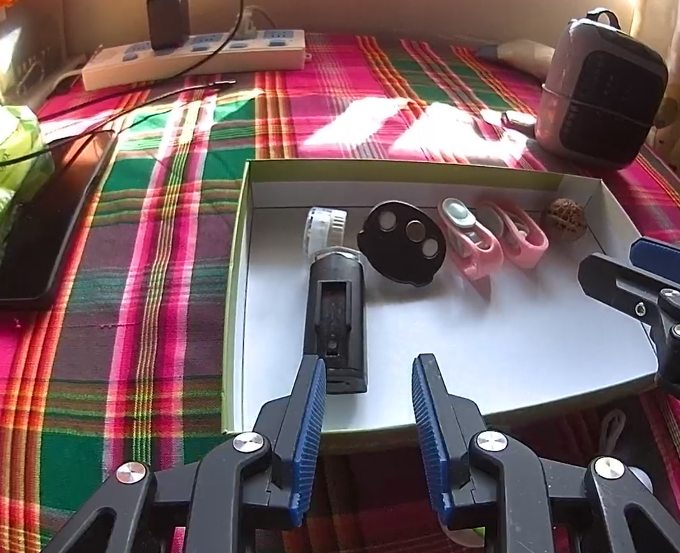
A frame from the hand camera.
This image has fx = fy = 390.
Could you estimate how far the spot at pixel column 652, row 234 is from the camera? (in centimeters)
26.1

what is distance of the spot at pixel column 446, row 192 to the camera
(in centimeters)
23.3

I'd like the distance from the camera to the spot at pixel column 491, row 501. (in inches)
2.5

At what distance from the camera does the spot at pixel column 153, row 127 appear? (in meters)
0.287

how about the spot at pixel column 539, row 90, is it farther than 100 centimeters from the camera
no

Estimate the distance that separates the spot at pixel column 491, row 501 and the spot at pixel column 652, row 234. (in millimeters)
323

